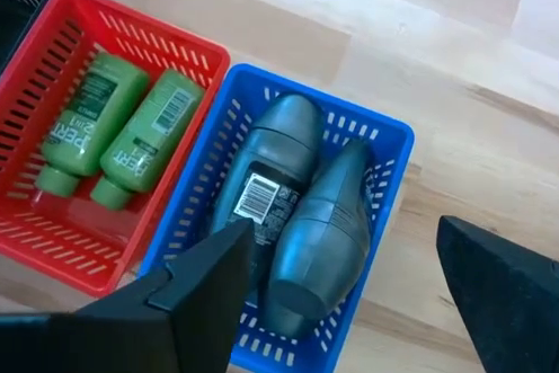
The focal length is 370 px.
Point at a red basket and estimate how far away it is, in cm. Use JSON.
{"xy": [28, 215], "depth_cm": 23.1}
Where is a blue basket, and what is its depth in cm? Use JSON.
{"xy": [397, 143], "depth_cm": 20.9}
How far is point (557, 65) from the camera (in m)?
0.28
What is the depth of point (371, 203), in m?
0.21
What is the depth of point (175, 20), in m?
0.28
